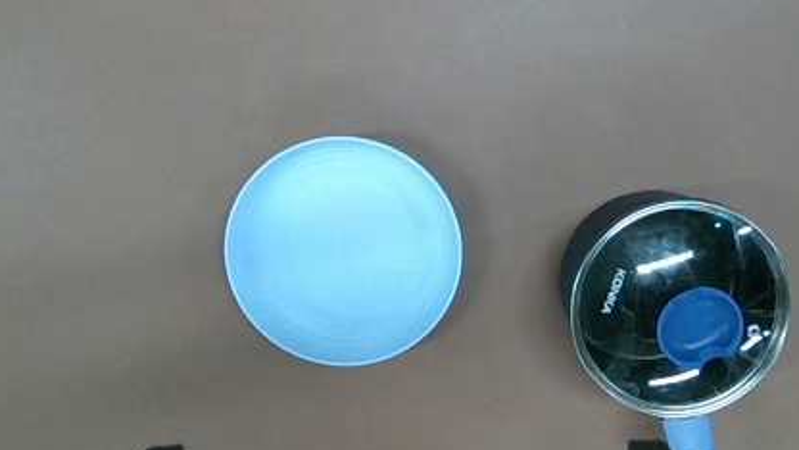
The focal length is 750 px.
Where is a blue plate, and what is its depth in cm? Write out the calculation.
Pixel: (346, 250)
Opposite edges: (223, 251), (461, 251)
Span in the image = 461 - 223 = 238 px
Actual span ≈ 20.0 cm
Distance from the camera = focal length · actual span / span in the image = 750 · 20.0 / 238 = 63.0 cm
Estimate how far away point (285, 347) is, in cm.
63.4
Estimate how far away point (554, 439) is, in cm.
67.9
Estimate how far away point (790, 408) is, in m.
0.677
